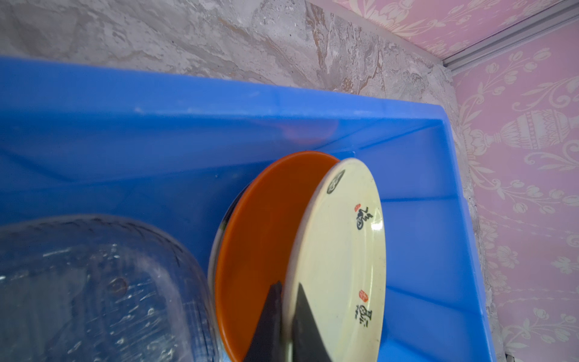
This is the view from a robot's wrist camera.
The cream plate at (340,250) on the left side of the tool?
no
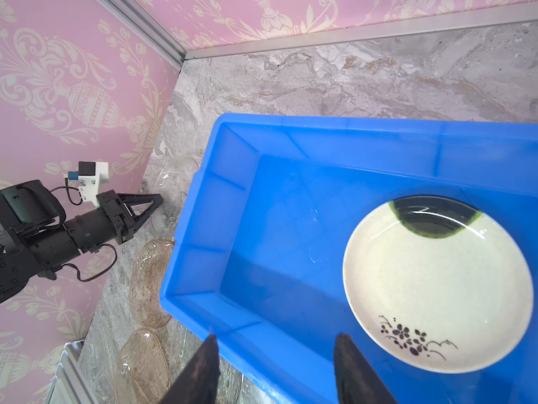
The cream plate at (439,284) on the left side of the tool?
no
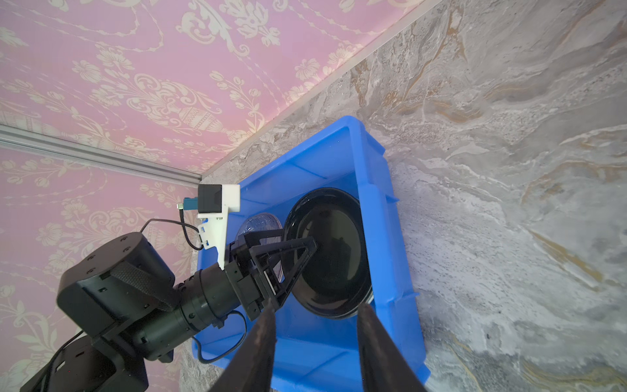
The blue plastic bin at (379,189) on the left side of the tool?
no
